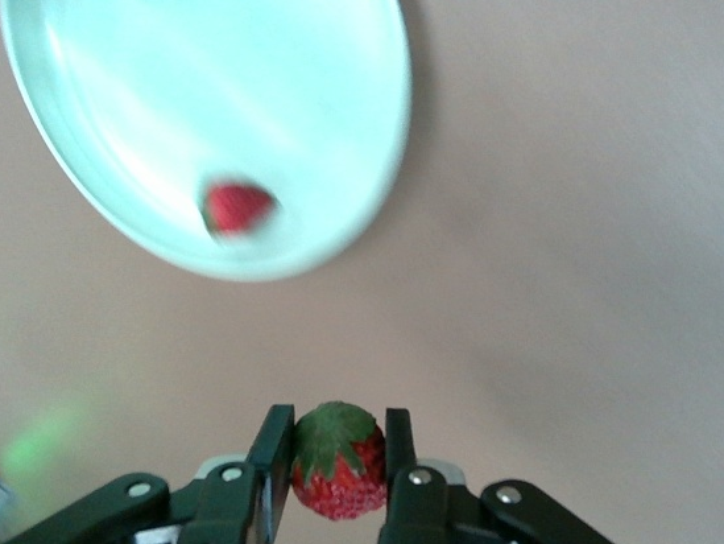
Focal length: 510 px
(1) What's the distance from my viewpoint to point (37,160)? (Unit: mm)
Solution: It's about 309 mm away.
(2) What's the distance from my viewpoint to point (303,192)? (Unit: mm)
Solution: It's about 258 mm away.
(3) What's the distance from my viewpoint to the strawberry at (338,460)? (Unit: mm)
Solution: It's about 140 mm away.
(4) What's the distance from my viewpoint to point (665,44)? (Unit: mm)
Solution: It's about 190 mm away.
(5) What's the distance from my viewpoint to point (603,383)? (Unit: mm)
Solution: It's about 270 mm away.
